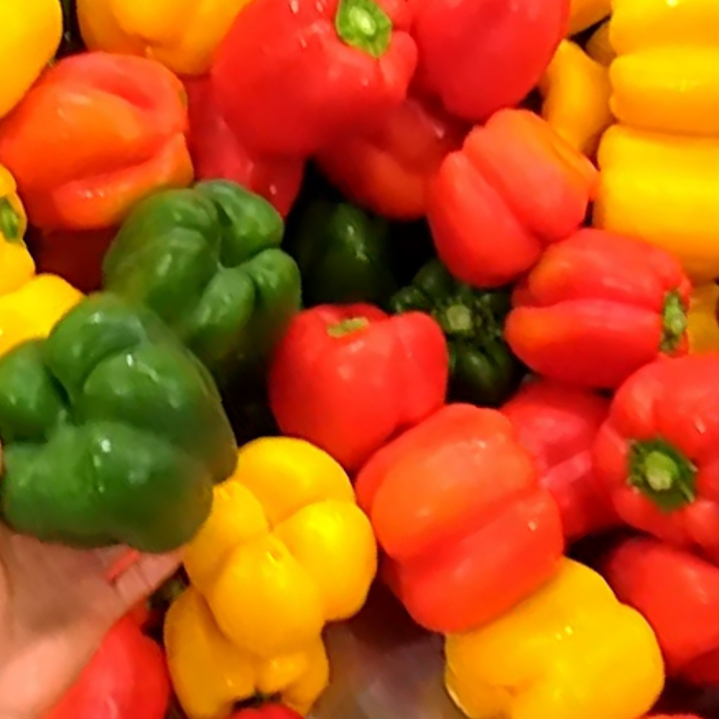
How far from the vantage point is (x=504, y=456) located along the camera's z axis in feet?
1.524

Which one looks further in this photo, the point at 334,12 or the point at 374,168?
the point at 374,168

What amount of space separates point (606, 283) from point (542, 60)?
12.9 centimetres

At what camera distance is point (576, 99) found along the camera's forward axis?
1.889ft

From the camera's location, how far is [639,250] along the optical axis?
525mm

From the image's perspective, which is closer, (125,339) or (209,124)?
(125,339)

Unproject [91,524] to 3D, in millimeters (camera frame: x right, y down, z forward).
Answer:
(-98, 60, 349)

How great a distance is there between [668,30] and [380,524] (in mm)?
319

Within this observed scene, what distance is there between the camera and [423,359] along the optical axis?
50.4 cm

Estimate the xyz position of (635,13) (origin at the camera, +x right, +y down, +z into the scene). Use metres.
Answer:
(0.157, -0.196, 0.544)

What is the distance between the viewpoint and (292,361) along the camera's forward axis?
0.506 m

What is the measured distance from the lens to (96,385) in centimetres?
35.0

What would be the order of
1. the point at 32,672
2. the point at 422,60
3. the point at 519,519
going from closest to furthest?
the point at 32,672 < the point at 519,519 < the point at 422,60

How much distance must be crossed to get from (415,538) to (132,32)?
0.314 m

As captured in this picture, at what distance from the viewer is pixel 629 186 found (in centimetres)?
56.0

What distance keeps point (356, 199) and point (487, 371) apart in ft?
0.438

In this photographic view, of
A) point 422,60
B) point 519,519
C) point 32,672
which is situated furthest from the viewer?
point 422,60

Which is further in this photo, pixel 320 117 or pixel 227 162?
pixel 227 162

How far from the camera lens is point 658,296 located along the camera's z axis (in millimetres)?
512

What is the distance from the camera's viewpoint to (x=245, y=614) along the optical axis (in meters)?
0.443

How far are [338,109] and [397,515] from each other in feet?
0.670

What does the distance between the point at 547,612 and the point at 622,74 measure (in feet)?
1.004

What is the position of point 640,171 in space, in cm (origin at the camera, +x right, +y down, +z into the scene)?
(16.3, -10.9, 55.9)
